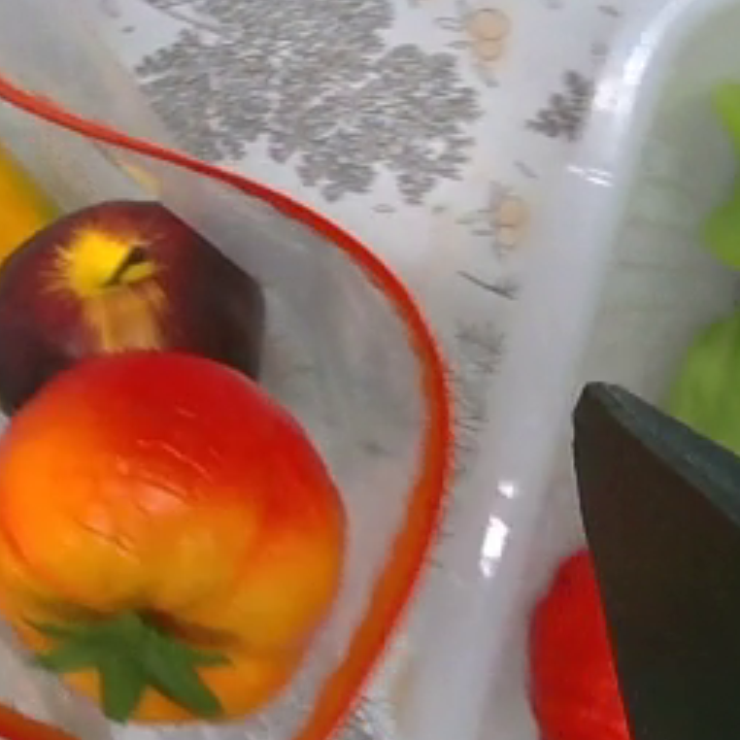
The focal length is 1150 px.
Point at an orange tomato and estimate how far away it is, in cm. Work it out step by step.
Position in the image: (155, 514)
Opposite edges: (12, 418), (305, 645)
Size in pixels = √((305 − 12)² + (645 − 418)²) = 371 px
Real size ≈ 7.2 cm
Depth = focal length × real size ÷ size in pixels = 1150 × 7.2 ÷ 371 = 22.3 cm
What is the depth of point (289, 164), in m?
0.389
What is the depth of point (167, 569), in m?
0.207
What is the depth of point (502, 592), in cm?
26.8
